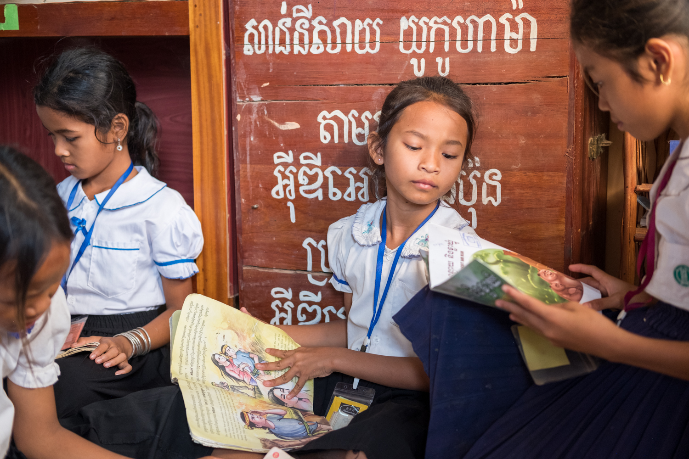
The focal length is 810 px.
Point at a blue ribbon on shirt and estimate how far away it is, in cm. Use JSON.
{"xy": [391, 275], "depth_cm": 124.1}
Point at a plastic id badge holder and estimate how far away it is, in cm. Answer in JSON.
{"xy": [347, 404], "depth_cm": 121.5}
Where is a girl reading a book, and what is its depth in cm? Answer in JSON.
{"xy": [114, 227], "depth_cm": 139.5}
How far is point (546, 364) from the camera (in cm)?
99.6
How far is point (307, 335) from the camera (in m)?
1.356
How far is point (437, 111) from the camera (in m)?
1.214
